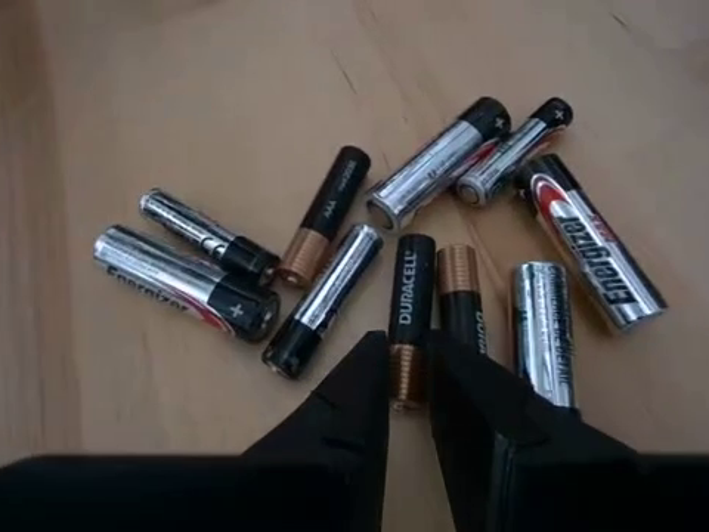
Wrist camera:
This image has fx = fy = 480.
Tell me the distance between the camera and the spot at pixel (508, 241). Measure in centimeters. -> 13.1
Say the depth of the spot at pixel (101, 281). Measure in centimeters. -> 13.0
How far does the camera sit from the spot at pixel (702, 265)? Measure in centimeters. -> 12.5
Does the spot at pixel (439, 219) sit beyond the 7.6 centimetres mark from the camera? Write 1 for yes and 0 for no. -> 1
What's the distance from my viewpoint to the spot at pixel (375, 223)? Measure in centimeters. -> 13.5
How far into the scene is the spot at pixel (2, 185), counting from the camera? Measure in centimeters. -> 14.7
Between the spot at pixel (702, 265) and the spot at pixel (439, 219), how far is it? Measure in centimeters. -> 7.0
